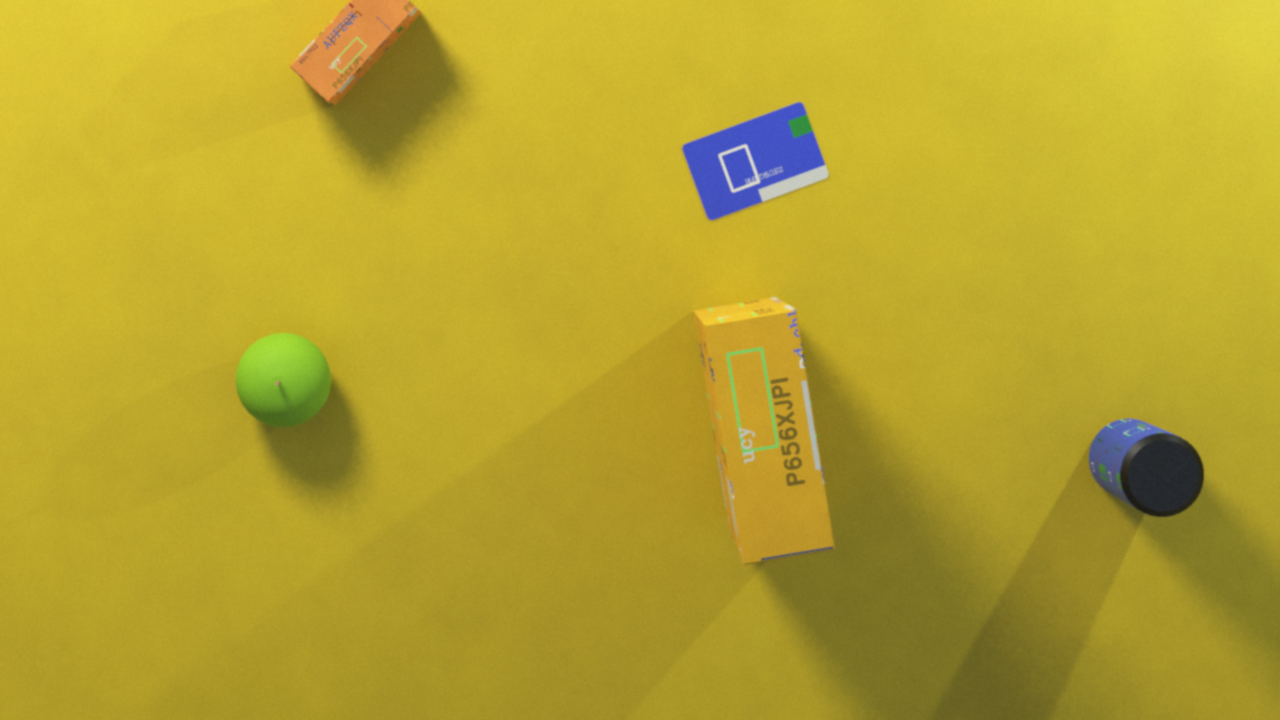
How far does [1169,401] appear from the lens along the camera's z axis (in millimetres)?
2069

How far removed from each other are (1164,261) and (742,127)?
0.296m

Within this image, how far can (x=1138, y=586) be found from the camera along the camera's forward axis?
207.6 cm

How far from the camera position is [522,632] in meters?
2.072

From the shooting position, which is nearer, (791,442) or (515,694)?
(791,442)

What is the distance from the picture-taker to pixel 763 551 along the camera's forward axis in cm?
185.0

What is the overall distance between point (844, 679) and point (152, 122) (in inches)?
23.38

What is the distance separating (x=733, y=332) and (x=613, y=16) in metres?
0.306

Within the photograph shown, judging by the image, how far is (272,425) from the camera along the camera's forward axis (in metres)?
2.027

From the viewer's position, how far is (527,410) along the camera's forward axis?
6.771 feet

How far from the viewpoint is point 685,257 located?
206.0cm

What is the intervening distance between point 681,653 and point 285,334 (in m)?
0.341

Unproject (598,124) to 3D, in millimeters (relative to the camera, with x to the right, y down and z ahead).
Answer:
(-28, -157, 2054)

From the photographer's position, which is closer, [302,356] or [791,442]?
[791,442]

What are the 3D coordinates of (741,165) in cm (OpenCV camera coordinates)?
(6.8, -13.0, 205.6)

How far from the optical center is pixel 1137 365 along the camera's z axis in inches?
81.40
